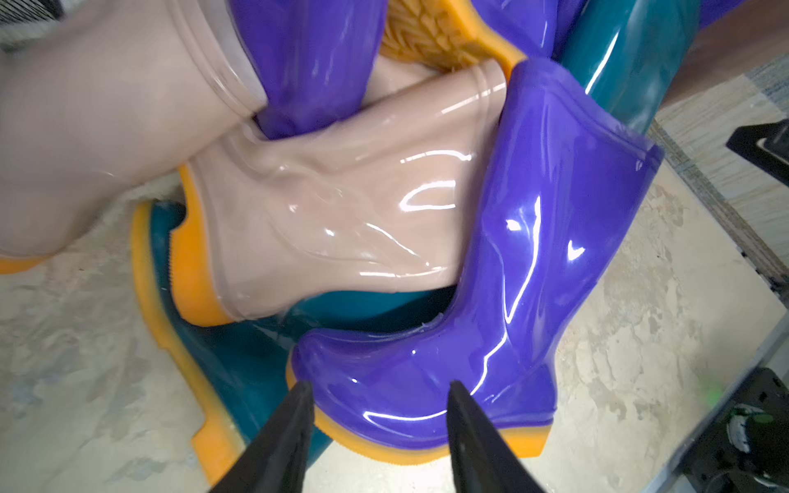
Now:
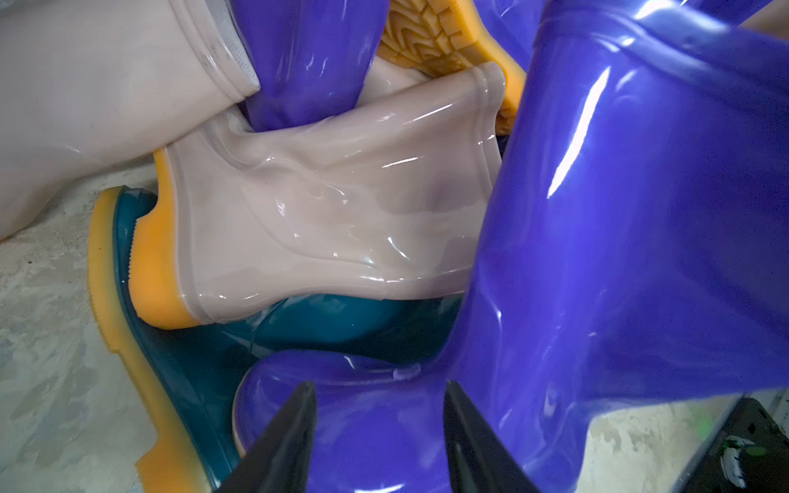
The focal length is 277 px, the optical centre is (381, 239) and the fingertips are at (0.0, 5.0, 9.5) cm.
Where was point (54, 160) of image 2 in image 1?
[92, 182]
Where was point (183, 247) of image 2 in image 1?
[214, 255]
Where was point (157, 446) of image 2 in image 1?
[205, 424]
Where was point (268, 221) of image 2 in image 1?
[288, 227]
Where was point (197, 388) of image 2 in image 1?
[234, 376]
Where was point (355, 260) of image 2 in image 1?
[367, 259]
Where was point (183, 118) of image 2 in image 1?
[200, 136]
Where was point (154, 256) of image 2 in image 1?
[190, 263]
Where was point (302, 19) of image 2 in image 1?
[304, 38]
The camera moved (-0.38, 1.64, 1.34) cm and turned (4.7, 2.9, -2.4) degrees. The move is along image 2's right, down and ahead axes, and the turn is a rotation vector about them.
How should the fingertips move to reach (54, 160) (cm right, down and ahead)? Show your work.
Match in image 1: (92, 182)
Lens distortion: small
With the camera's turn undone = (92, 182) rotated by (-4.7, -2.9, 2.4) degrees = (68, 190)
Disparity in y = 190 − 160 = 30 px
Pixels from centre = 190 − 239 = -49 px
Depth = (focal length × move down − pixels from centre × move ahead) ÷ disparity = (277 × 1.64 − (-49) × 1.34) ÷ 30 = (454.28 − (-65.66)) ÷ 30 = 519.94 ÷ 30 = 17.3 cm
Right of the camera ≈ -20.6 cm
Down from the camera ≈ -4.7 cm
From the fingertips = (right, down, depth) − fingertips = (-20.6, -4.7, 17.3) − (0.0, 5.0, 9.5) = (-20.6, -9.7, 7.8) cm
Between the fingers? no
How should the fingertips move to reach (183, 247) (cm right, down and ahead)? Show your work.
Match in image 1: (214, 255)
Lens distortion: small
With the camera's turn undone = (214, 255) rotated by (-4.7, -2.9, 2.4) degrees = (192, 271)
Disparity in y = 271 − 247 = 24 px
Pixels from centre = 271 − 239 = 32 px
Depth = (focal length × move down − pixels from centre × move ahead) ÷ disparity = (277 × 1.64 − 32 × 1.34) ÷ 24 = (454.28 − 42.88) ÷ 24 = 411.4 ÷ 24 = 17.1 cm
Right of the camera = (x − centre x) × depth ÷ focal length = (183 − 381) × 17.1 ÷ 277 = -12.2 cm
Down from the camera = (y − centre y) × depth ÷ focal length = (247 − 239) × 17.1 ÷ 277 = 0.5 cm
From the fingertips = (right, down, depth) − fingertips = (-12.2, 0.5, 17.1) − (0.0, 5.0, 9.5) = (-12.2, -4.5, 7.6) cm
Between the fingers? no
